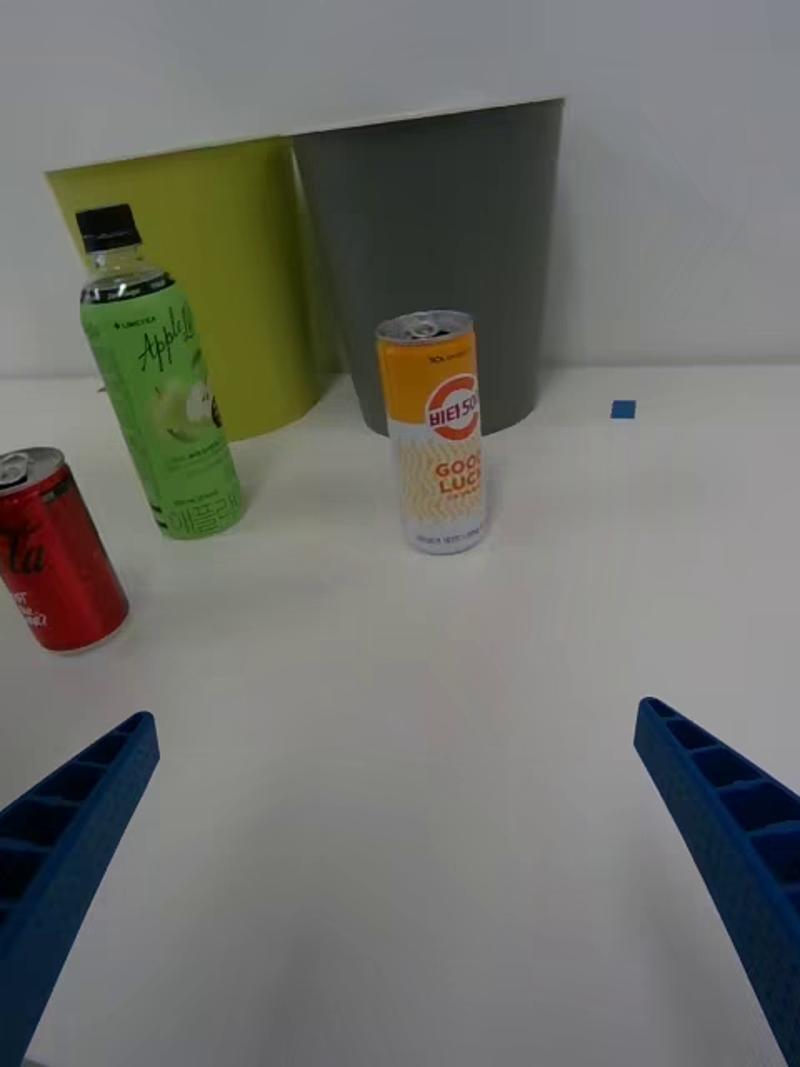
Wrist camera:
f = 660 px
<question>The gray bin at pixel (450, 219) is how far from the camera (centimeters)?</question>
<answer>43.0 cm</answer>
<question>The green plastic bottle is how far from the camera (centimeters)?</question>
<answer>39.6 cm</answer>
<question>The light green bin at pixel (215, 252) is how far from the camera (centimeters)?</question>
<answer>49.5 cm</answer>
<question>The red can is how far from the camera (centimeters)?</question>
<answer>33.1 cm</answer>
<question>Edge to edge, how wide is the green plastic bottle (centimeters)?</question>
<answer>6.1 cm</answer>
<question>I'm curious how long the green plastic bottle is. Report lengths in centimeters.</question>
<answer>20.6 cm</answer>
